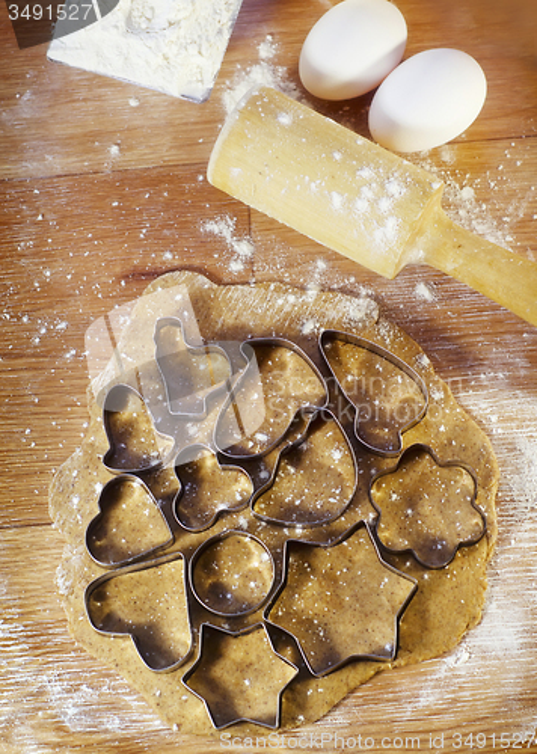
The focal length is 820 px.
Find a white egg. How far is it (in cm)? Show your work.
Position in the image: (427, 100)
Edges: (373, 137), (480, 67)
Span in pixels = √((480 − 373)² + (137 − 67)²) = 128 px
Actual span ≈ 5.6 cm
Distance = focal length × actual span / span in pixels = 820 × 5.6 / 128 = 35.9 cm
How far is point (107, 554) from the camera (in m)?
0.371
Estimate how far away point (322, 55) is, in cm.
36.4
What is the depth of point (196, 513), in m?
0.372
